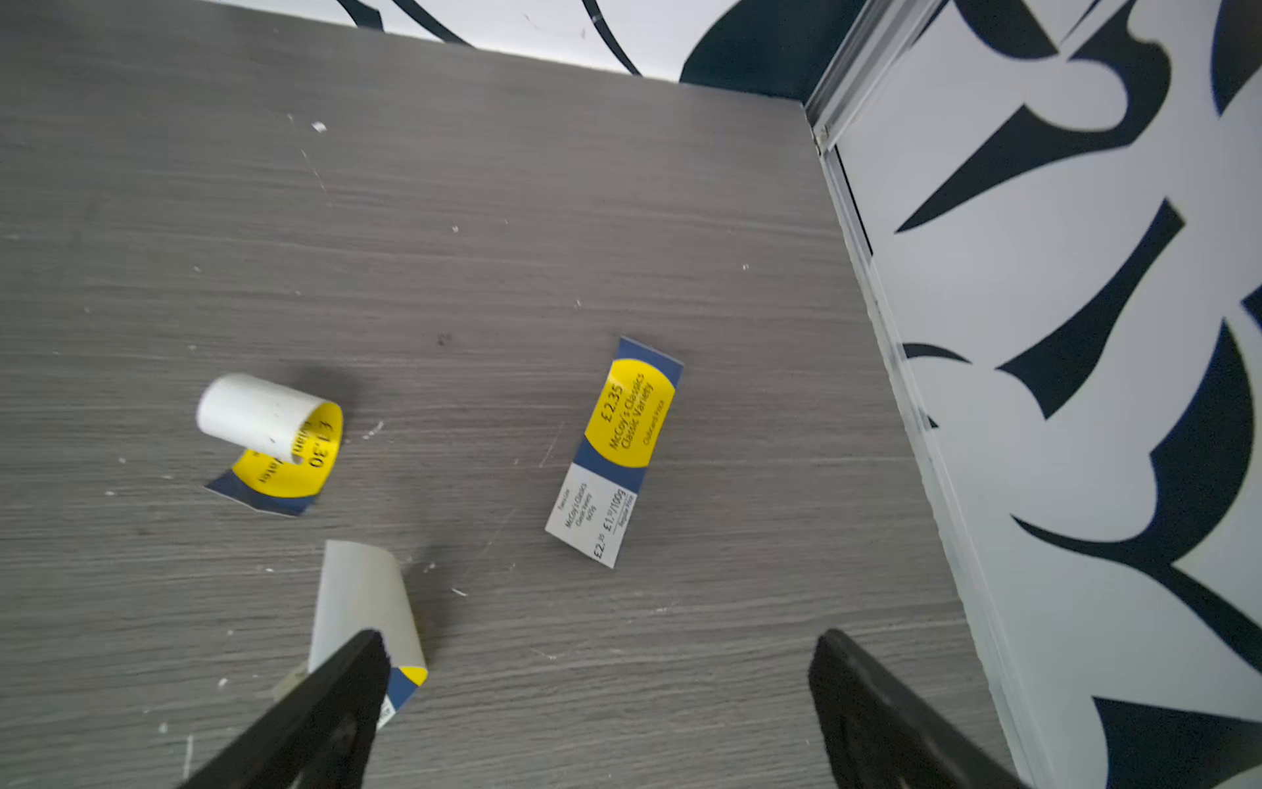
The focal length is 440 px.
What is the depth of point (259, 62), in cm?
31.6
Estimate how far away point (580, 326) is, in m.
0.274
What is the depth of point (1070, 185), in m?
0.285
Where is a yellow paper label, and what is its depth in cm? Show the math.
Position in the image: (637, 396)
Opposite edges: (611, 461), (649, 364)
Span in the image = sqrt((649 - 611)^2 + (461 - 364)^2) = 104 px
Physical span ≈ 5.6 cm
Distance from the camera = focal length * physical span / span in the image = 440 * 5.6 / 104 = 23.7 cm
